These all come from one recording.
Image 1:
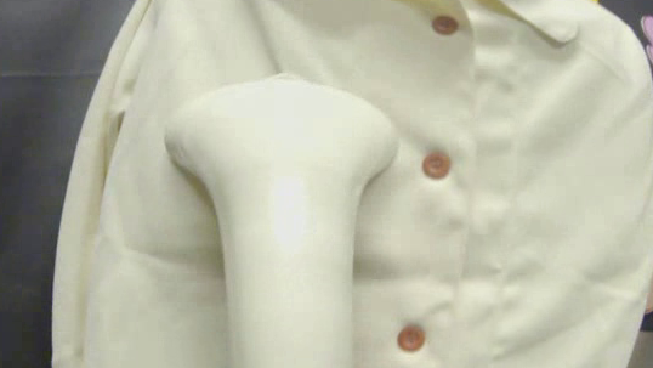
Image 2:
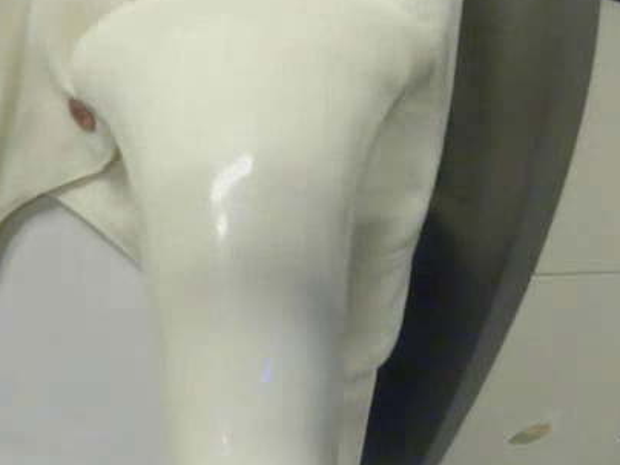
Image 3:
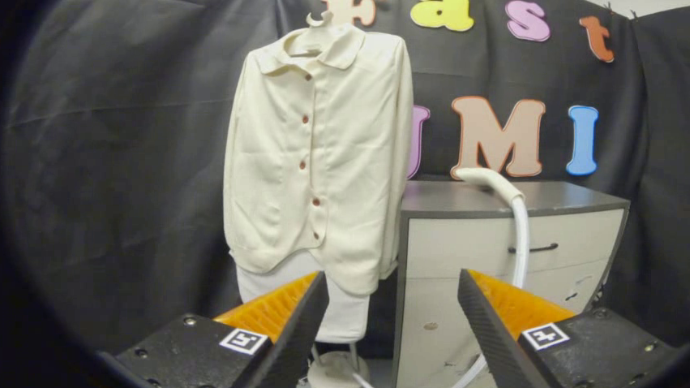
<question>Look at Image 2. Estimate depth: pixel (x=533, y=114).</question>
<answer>6.9 inches.</answer>
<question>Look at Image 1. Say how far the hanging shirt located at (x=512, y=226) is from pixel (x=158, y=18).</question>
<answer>9.9 inches.</answer>
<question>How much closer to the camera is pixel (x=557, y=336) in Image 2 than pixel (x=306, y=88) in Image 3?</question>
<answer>9.5 inches.</answer>
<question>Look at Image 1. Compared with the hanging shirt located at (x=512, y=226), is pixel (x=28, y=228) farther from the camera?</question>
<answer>Yep.</answer>
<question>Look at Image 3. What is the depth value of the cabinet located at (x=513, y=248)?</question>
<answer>16.4 inches.</answer>
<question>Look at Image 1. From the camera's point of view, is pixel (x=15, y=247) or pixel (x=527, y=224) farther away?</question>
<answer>Pixel (x=15, y=247).</answer>
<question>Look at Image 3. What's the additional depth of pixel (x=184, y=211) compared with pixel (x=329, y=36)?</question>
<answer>6.3 inches.</answer>
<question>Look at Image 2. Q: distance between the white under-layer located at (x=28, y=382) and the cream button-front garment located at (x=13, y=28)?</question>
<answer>8.1 inches.</answer>
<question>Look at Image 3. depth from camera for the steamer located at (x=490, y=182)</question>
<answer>20.4 inches.</answer>
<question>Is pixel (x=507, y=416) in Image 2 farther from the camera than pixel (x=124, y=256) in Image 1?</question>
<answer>Yep.</answer>
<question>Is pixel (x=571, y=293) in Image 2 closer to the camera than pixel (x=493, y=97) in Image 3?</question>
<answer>Yep.</answer>
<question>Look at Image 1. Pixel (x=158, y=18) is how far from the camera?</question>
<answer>8.6 inches.</answer>
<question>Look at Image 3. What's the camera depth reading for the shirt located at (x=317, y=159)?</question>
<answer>20.3 inches.</answer>
